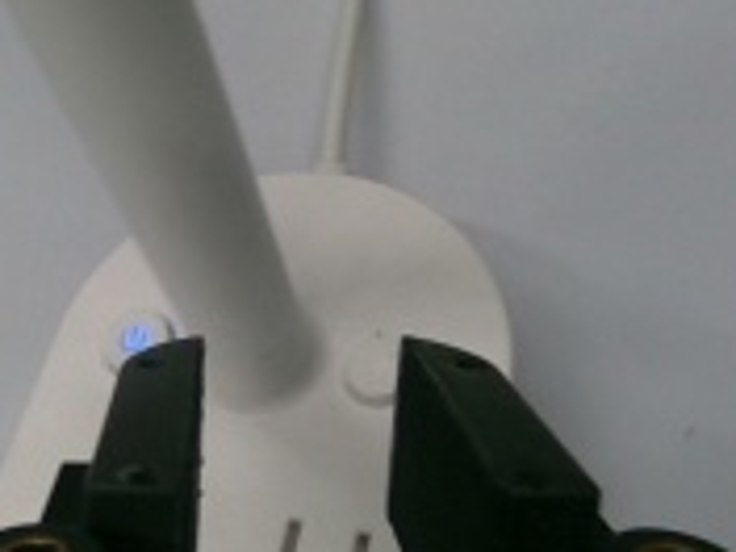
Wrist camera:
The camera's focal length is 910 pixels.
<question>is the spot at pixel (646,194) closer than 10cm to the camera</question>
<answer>No.</answer>
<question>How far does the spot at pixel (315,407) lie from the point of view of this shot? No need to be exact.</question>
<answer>Its depth is about 18cm.</answer>
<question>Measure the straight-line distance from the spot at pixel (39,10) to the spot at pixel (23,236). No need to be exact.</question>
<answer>Looks like 16cm.</answer>
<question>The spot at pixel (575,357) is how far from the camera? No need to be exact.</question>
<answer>The spot at pixel (575,357) sits about 21cm away.</answer>
